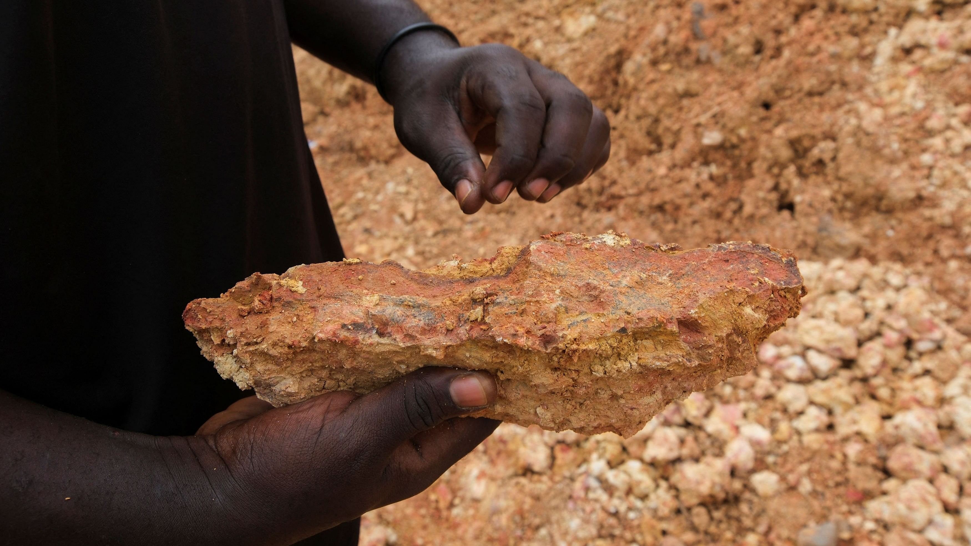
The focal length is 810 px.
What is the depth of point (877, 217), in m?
0.66
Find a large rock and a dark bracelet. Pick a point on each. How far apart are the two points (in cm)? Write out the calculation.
Large rock: at (513, 325), depth ≈ 33.1 cm
Dark bracelet: at (394, 41), depth ≈ 45.4 cm
Difference in the image plane ≈ 16.4 cm
Depth difference = 45.4 - 33.1 = 12.3 cm
Straight-line distance = sqrt(difference in the image plane^2 + depth difference^2) = sqrt(16.4^2 + 12.3^2) = 20.5 cm
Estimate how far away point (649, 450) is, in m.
0.57
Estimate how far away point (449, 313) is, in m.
0.34
